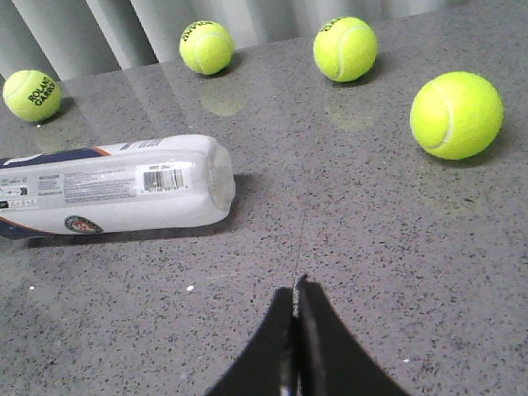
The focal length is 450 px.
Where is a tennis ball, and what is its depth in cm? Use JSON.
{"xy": [456, 110], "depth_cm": 32.6}
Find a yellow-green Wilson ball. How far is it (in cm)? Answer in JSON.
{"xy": [345, 45], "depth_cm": 45.7}
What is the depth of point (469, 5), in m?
0.569
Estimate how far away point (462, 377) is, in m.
0.238
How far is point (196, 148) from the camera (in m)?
0.354
